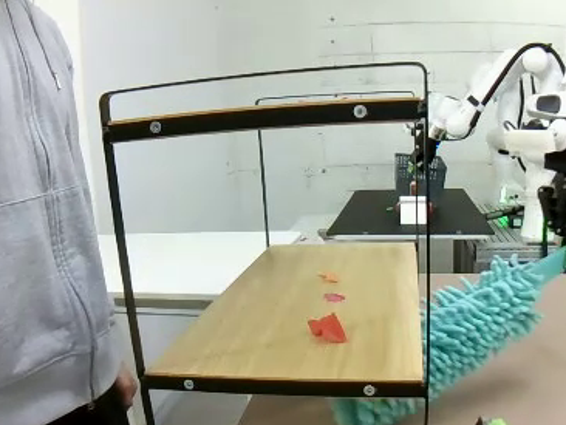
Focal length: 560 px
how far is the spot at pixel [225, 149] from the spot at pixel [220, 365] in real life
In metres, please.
3.217 metres

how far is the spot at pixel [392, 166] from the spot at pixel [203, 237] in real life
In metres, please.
2.185 metres

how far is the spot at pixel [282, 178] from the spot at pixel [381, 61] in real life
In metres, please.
1.003 metres

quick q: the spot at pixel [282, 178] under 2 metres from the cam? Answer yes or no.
No

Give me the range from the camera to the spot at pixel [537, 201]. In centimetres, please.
193.4 centimetres

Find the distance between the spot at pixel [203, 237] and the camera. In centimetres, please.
165.7 centimetres

